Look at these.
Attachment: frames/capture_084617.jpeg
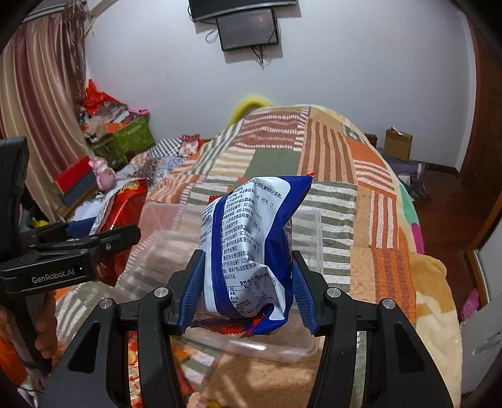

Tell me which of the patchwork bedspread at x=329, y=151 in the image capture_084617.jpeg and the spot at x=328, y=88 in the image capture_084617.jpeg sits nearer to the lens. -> patchwork bedspread at x=329, y=151 in the image capture_084617.jpeg
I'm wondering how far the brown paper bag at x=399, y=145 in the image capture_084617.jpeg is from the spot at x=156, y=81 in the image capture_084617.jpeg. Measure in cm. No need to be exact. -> 196
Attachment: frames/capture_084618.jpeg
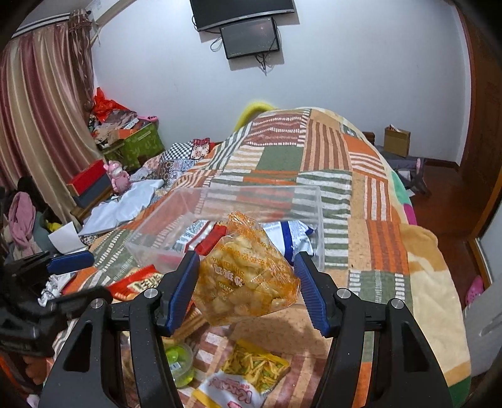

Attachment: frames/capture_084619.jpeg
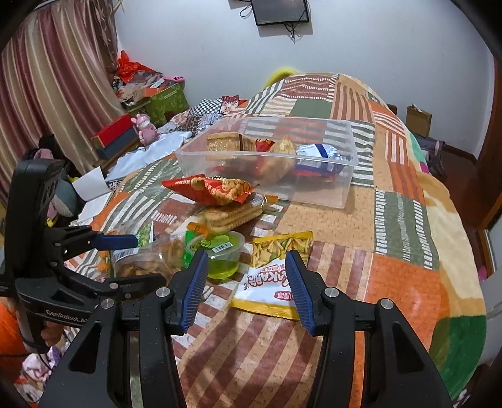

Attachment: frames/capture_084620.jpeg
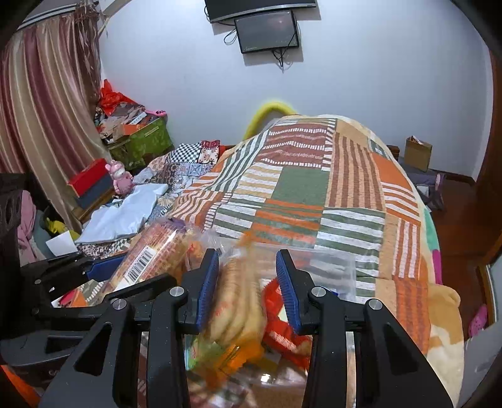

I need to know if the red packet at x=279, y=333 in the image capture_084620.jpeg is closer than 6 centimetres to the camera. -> no
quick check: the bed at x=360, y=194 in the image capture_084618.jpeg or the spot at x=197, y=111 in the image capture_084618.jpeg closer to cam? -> bed at x=360, y=194 in the image capture_084618.jpeg
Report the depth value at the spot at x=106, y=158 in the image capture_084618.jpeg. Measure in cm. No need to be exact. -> 145
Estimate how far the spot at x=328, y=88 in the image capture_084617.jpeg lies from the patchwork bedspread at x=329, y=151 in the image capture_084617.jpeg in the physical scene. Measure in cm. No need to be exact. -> 109
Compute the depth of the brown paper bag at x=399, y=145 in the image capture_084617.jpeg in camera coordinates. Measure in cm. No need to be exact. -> 95
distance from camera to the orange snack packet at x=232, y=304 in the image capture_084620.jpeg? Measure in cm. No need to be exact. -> 9
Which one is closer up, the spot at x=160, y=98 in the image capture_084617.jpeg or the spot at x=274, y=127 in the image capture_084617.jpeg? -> spot at x=274, y=127 in the image capture_084617.jpeg
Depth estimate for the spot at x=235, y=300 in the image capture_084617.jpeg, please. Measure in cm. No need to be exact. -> 9
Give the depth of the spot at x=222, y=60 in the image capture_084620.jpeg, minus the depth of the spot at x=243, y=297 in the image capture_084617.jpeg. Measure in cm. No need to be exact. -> 105
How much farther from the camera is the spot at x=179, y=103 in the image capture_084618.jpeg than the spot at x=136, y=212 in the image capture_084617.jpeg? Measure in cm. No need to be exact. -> 133
